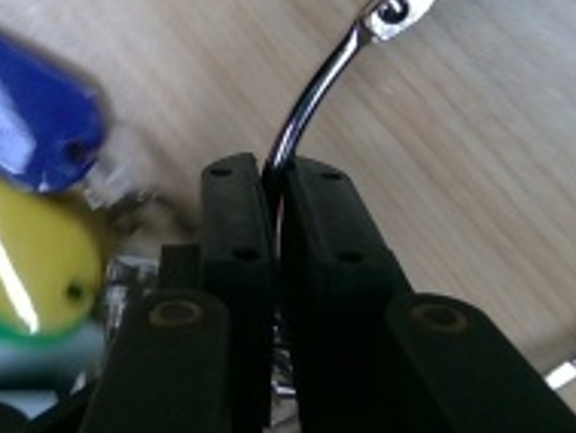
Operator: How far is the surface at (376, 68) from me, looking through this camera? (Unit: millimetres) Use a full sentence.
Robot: The camera is separated from the surface at (376, 68) by 120 mm.
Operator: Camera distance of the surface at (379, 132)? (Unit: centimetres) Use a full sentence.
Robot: The distance between the lens and the surface at (379, 132) is 12.5 cm.
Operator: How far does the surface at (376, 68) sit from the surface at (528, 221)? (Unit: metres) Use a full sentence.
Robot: A straight line from the surface at (528, 221) to the surface at (376, 68) would be 0.044 m long.
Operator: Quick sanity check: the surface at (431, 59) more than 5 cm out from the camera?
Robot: yes
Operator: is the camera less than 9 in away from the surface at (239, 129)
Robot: yes
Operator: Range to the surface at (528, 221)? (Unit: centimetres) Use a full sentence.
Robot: From the lens, the surface at (528, 221) is about 13.5 cm away.
